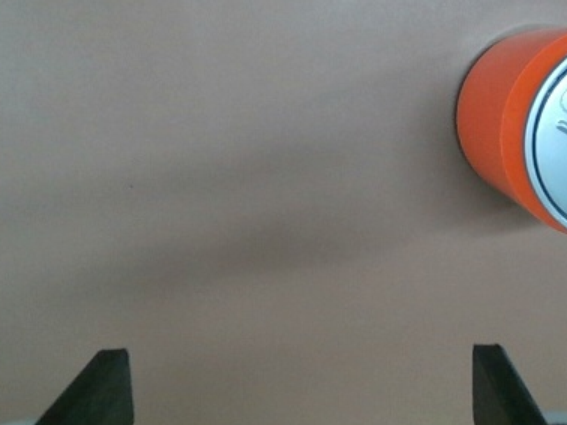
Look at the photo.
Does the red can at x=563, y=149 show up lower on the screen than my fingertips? no
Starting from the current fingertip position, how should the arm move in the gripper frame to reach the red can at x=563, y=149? 180 mm to the right, 24 mm up and 274 mm forward
